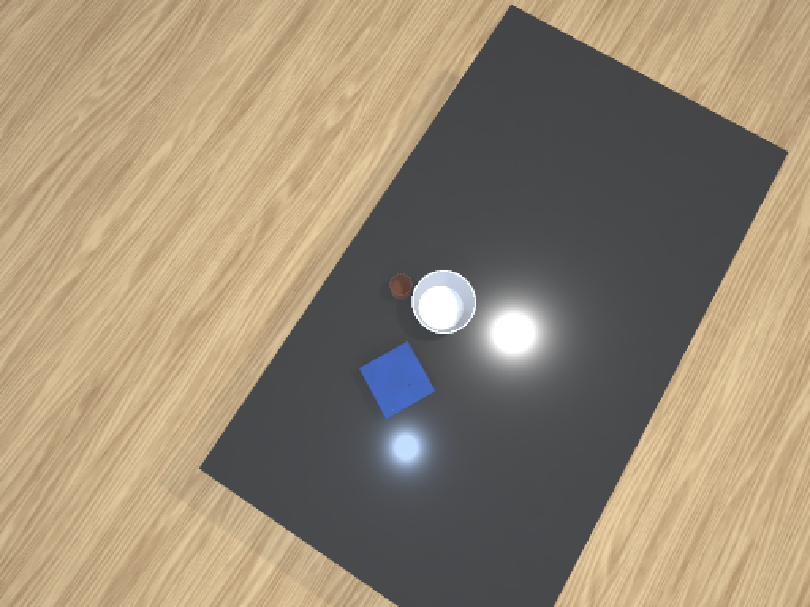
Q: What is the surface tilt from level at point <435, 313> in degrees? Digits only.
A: 0
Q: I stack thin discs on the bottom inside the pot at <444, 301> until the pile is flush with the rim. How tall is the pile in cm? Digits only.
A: 8.8
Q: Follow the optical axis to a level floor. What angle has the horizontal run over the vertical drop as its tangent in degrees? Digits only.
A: 10
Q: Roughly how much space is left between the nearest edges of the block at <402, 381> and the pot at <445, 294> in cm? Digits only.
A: 5.3
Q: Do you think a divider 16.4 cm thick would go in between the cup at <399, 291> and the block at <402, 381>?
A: Nope.
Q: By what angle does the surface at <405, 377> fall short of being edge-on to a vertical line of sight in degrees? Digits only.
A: 90
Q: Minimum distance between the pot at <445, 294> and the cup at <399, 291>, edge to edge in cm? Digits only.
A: 1.3
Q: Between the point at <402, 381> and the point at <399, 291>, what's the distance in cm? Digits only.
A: 23.2
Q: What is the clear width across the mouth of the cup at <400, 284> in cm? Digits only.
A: 5.1
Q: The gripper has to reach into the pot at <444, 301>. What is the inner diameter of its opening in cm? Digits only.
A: 14.4
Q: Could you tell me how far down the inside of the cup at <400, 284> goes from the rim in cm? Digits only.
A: 5.5
